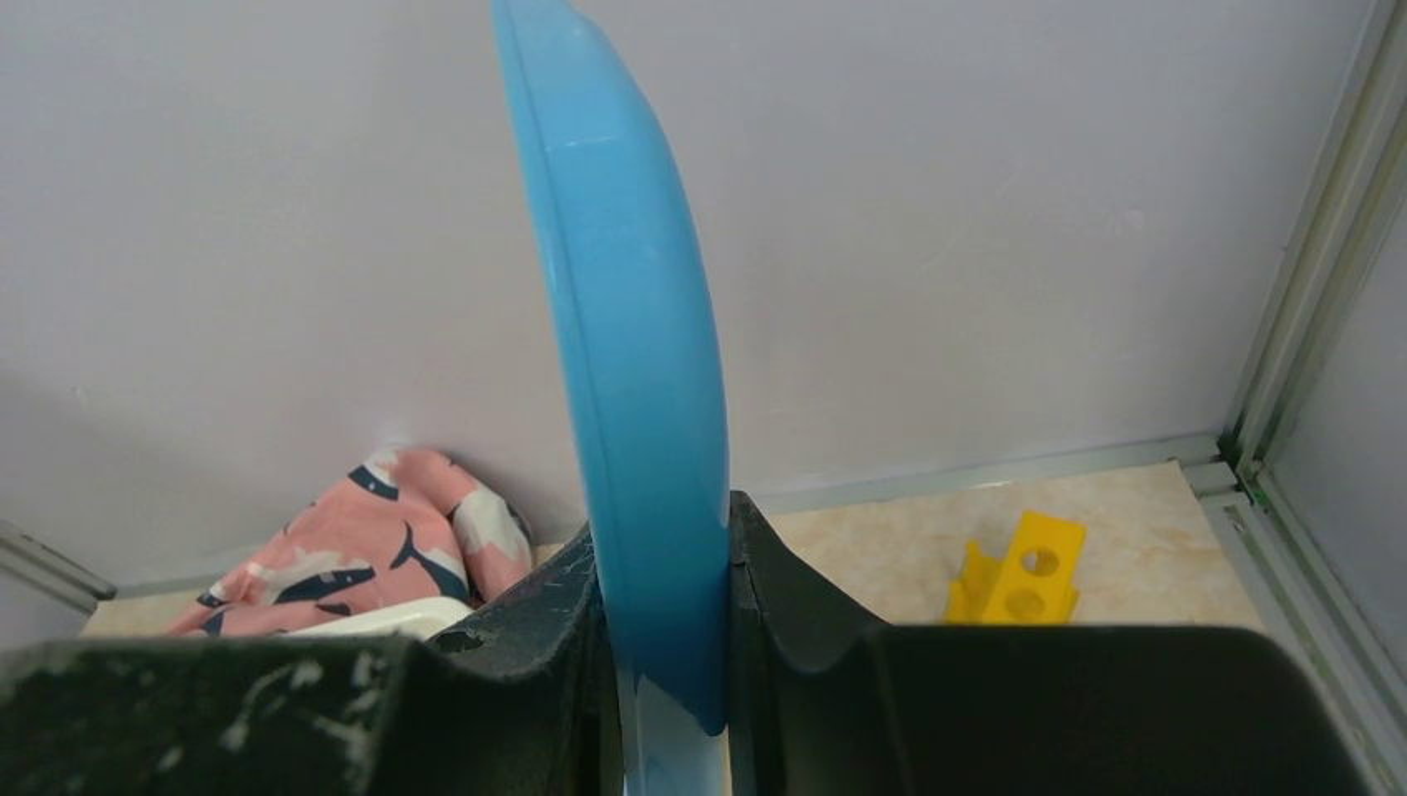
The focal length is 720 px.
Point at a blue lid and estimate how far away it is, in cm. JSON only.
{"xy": [613, 224], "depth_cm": 8.5}
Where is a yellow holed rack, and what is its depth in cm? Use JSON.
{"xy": [1012, 589], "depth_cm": 43.8}
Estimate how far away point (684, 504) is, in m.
0.090
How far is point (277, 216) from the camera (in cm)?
47.7
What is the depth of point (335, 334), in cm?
54.9
